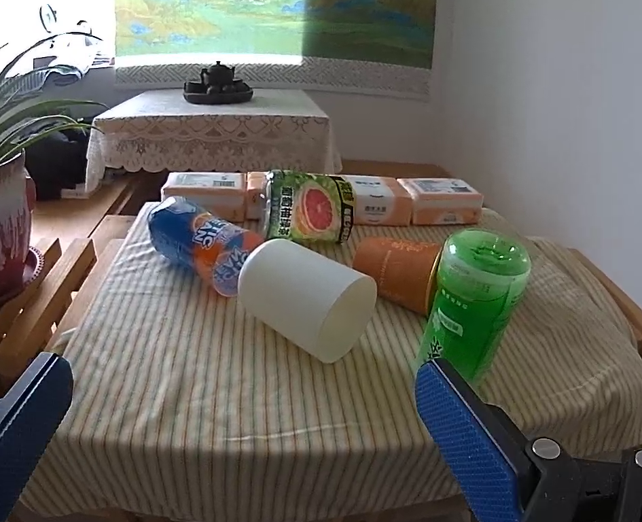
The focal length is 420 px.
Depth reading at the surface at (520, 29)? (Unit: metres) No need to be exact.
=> About 1.2 metres.
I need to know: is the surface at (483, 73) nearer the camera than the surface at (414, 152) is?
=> Yes.
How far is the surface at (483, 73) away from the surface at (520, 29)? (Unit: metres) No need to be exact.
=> About 0.3 metres.
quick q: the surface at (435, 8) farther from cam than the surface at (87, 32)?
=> No.
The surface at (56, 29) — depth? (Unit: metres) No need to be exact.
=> About 1.9 metres.
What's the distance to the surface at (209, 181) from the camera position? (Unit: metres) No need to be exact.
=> About 0.5 metres.
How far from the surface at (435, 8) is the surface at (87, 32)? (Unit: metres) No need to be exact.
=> About 2.0 metres.
